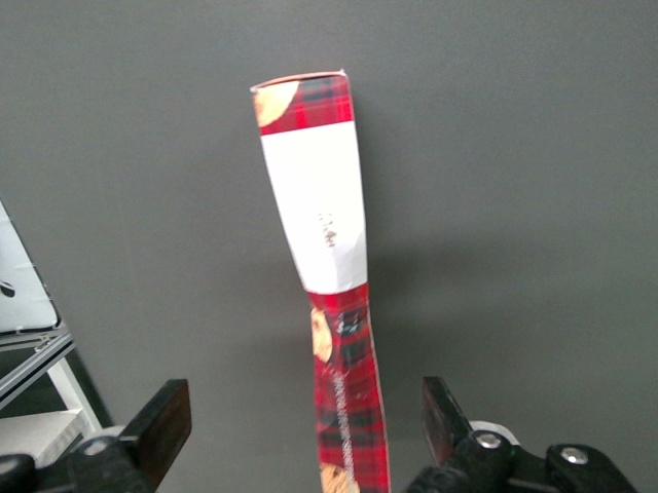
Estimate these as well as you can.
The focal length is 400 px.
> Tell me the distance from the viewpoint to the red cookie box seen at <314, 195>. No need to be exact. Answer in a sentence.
It's 7in away.
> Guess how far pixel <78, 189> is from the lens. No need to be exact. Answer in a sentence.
That's 11in.
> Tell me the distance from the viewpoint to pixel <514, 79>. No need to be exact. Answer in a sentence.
Pixel <514, 79> sits about 9in away.
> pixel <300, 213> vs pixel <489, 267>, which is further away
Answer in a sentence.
Pixel <489, 267> is further away.
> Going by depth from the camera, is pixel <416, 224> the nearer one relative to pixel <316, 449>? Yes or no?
Yes
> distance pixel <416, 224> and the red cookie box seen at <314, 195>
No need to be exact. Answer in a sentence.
It comes to 5in.
